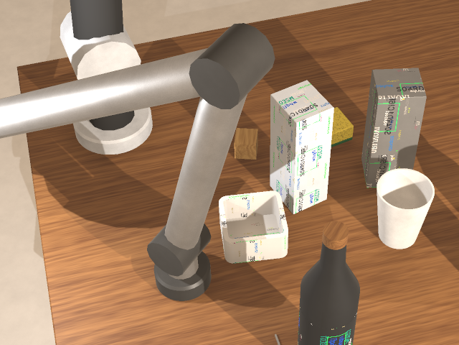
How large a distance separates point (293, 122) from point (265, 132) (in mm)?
284

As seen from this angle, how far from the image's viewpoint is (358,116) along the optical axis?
61.24 inches

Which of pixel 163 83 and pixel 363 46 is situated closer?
pixel 163 83

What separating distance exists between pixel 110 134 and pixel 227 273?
0.357m

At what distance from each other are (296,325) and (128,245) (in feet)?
1.018

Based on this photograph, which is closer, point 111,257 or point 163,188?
point 111,257

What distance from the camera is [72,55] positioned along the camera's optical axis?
137.9cm

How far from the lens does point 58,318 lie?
1270mm

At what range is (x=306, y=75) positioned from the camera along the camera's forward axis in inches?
64.60

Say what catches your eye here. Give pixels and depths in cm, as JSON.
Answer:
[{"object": "bin", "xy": [253, 223], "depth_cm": 138.3}, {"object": "box", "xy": [392, 121], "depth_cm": 132.0}]

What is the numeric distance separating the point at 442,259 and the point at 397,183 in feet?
0.457

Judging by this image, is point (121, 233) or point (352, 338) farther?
point (121, 233)

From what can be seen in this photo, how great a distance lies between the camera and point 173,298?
4.196 feet

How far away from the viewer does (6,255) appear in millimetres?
2161

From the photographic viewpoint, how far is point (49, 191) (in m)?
1.451

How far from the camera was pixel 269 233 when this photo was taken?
4.482 ft

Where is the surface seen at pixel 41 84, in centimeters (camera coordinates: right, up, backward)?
(-37.2, 17.4, -164.8)

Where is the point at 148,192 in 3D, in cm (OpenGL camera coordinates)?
(-13.9, -3.5, -144.1)
